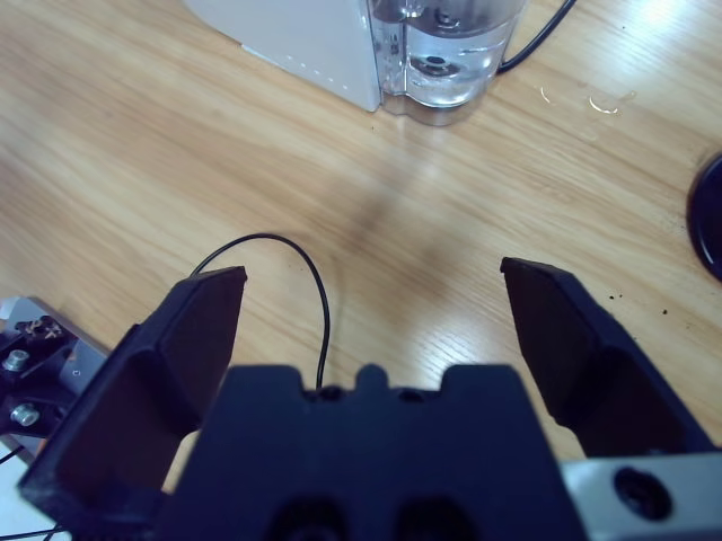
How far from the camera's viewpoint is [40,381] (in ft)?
0.826

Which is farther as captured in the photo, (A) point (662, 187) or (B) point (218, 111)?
(B) point (218, 111)

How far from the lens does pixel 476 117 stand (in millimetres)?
248

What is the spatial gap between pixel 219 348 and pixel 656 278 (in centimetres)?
27.8

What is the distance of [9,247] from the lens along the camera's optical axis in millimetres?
288

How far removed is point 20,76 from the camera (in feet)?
0.965

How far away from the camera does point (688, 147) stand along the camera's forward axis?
232 millimetres

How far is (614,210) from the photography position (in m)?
0.236

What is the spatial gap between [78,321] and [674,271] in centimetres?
46.0

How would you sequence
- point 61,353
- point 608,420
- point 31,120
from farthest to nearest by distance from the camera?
point 31,120 → point 61,353 → point 608,420

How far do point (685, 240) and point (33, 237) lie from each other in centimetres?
51.9

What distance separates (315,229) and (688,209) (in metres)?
0.268

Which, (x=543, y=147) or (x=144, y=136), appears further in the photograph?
(x=144, y=136)

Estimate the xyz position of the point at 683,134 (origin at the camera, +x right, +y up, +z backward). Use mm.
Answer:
(224, 109, -232)

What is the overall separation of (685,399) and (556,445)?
0.306 feet

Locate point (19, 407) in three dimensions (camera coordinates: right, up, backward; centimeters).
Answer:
(-25.8, -8.9, -23.6)

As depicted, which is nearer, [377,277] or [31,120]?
[377,277]

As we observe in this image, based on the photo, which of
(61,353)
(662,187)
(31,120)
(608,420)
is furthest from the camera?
(31,120)

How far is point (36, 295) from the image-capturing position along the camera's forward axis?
283 mm

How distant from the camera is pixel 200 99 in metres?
0.273

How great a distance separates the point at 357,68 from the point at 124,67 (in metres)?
0.222

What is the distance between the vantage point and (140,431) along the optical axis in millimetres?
72

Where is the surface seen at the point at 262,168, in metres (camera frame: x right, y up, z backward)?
(-0.085, 0.093, -0.265)
